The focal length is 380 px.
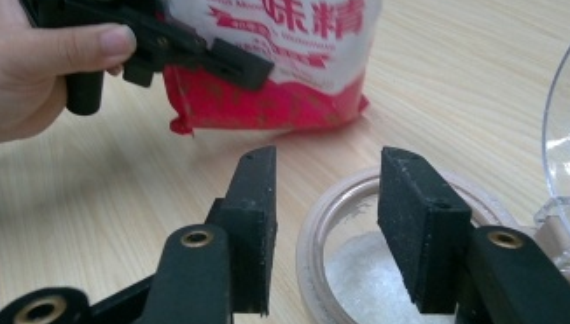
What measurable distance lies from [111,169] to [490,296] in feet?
0.989

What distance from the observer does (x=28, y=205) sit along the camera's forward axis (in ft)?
0.965

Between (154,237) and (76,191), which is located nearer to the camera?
(154,237)

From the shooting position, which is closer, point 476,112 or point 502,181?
point 502,181

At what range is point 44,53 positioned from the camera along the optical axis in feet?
0.643

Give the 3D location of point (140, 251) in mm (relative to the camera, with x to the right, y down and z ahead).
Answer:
(-94, 59, 253)

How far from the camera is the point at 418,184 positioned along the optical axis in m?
0.082

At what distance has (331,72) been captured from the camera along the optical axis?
0.234 metres

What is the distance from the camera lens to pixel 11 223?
28.5cm

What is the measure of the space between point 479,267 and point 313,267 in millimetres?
71

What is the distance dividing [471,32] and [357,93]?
0.184 m

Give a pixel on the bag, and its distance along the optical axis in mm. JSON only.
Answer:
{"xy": [277, 34], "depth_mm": 219}

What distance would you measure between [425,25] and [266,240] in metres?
0.373

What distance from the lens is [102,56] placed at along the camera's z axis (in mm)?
200

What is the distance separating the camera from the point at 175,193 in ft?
0.925

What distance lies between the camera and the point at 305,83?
0.243 m

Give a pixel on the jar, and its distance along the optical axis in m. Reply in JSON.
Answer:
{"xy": [364, 295], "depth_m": 0.140}

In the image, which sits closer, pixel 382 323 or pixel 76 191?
pixel 382 323

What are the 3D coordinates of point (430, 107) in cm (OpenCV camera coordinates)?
(11.8, -4.4, 30.2)
